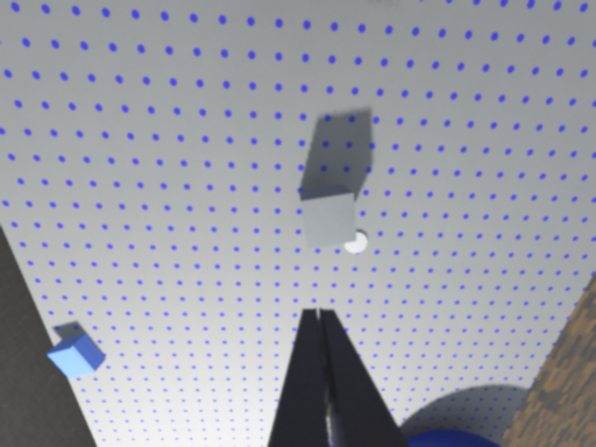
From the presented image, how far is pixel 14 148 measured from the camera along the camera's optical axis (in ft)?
0.544

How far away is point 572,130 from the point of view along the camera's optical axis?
0.173m

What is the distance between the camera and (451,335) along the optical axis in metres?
0.240

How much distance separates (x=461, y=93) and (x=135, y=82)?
23.2 centimetres

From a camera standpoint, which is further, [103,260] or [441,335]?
[441,335]

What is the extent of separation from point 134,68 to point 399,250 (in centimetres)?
24.9

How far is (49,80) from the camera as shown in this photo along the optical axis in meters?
0.152

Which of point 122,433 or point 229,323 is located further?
point 122,433

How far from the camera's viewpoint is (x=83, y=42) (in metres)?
0.146

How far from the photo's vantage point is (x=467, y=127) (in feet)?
0.557

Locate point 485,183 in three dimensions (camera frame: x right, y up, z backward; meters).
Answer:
(0.157, 0.033, -0.185)

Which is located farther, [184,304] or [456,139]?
[184,304]

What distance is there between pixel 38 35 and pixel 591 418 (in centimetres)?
278.6

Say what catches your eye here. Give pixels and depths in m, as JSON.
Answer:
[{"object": "block", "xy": [77, 356], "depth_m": 0.214}, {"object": "coin", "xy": [359, 245], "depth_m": 0.198}]

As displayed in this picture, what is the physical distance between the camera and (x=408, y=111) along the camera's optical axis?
0.165 meters

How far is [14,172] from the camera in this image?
0.563 ft

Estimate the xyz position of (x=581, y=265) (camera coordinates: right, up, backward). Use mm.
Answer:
(275, -41, -215)

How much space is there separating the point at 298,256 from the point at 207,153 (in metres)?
0.114
